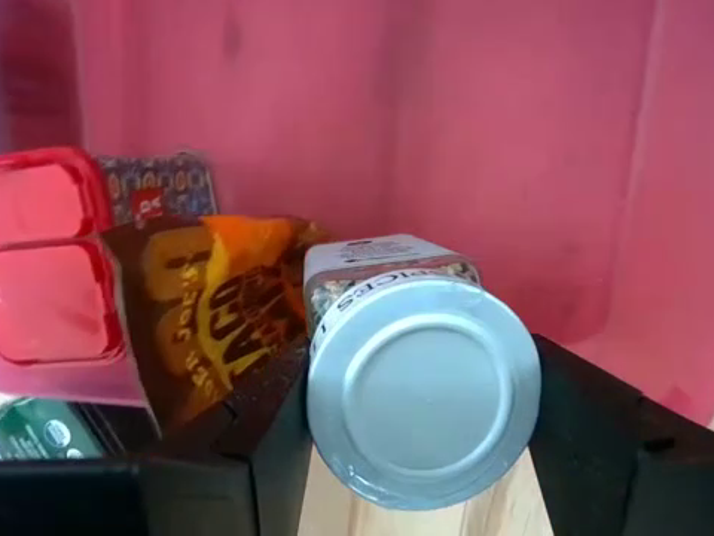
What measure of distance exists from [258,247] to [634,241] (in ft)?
0.501

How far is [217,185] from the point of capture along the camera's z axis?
0.703 feet

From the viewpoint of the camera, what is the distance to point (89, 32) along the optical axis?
0.667ft

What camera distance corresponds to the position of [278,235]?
0.548 feet

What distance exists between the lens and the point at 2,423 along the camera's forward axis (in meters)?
0.221

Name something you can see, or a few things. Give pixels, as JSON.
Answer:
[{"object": "silver-lidded glass spice jar", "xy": [417, 378]}]

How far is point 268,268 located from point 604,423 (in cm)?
11.5

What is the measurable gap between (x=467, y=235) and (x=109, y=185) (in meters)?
0.135

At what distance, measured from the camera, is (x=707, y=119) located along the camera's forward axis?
182 mm

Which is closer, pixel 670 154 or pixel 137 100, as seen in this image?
pixel 670 154

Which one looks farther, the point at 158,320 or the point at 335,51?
the point at 335,51

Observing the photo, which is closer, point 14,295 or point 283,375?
point 283,375

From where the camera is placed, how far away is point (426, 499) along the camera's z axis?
9.0 cm

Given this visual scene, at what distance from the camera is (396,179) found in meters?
0.204

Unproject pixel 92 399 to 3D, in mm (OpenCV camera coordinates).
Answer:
(-91, 46, 167)

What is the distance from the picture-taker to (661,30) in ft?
0.580

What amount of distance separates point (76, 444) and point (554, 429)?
21.5cm

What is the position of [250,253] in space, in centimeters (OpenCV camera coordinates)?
(-3.2, -0.4, 14.8)
